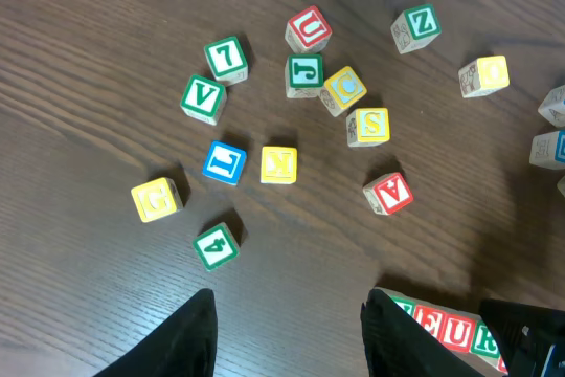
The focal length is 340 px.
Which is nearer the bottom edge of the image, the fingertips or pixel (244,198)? The fingertips.
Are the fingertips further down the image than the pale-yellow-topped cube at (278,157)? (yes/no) Yes.
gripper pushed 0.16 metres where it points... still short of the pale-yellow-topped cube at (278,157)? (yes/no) Yes.
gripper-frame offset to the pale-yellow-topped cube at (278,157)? 0.007 metres to the left, then 0.033 metres down, then 0.204 metres forward.
